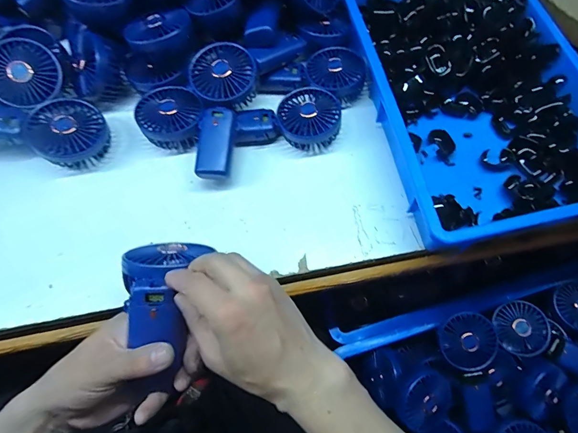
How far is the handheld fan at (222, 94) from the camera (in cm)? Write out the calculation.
Edges: (222, 42), (222, 179)
Actual size ≈ 18.0 cm
Apparent size = 179 - 42 = 137 px
Focal length ≈ 350 px
Distance from the camera = focal length * actual size / apparent size = 350 * 18.0 / 137 = 46.0 cm
